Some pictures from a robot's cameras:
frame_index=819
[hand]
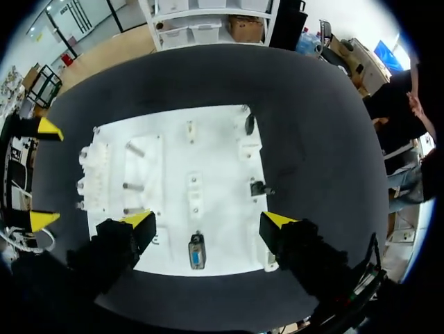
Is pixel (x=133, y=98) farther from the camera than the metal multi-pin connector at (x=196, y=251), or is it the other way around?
pixel (x=133, y=98)

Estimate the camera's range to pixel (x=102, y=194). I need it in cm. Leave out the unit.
18.0

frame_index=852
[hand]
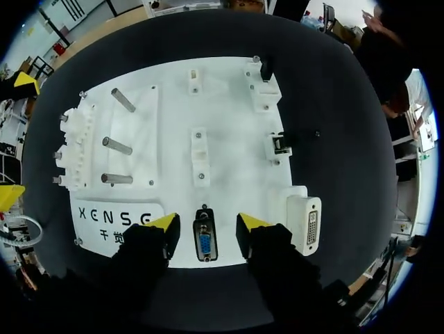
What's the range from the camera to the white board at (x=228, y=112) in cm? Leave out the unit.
15.0

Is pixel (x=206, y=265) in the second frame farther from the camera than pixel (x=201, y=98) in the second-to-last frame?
No.

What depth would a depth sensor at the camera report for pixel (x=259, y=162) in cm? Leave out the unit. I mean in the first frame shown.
19.4

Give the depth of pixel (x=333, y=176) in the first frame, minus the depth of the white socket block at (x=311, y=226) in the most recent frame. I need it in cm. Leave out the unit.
11.4

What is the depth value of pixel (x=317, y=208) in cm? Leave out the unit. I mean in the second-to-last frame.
17.9

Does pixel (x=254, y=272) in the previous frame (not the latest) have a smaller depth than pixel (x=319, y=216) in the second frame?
No.

